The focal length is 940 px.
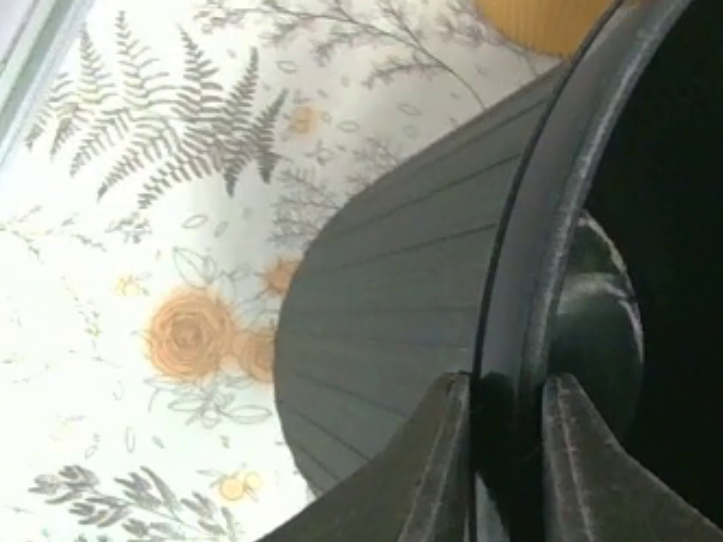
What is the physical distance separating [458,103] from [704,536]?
41.7 centimetres

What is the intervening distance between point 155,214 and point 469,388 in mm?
379

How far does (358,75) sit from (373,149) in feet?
0.132

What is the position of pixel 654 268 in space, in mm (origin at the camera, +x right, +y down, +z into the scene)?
(101, -1, 313)

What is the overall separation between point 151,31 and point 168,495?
235 mm

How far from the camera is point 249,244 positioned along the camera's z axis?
487 millimetres

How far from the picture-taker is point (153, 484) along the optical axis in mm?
477

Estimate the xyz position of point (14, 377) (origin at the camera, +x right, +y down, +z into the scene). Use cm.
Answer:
(-16.7, 5.2, 49.2)

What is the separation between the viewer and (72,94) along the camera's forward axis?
507 mm

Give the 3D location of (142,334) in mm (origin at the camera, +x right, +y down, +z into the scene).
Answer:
(-105, 31, 487)

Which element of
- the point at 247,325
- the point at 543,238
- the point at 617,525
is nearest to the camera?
the point at 617,525

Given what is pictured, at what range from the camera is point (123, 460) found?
48.1 cm

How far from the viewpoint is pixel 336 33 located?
496 millimetres

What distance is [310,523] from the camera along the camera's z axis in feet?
0.292

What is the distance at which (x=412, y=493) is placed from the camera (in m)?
0.095

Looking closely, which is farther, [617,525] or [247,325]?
[247,325]

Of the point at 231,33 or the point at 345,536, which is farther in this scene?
the point at 231,33

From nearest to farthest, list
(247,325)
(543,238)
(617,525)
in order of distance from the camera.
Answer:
(617,525) → (543,238) → (247,325)

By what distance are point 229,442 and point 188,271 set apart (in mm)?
88

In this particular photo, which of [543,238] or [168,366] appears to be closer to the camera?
[543,238]

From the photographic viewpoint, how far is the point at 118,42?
0.508 meters

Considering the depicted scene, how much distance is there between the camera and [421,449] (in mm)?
108

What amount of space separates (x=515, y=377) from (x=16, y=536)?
0.413m
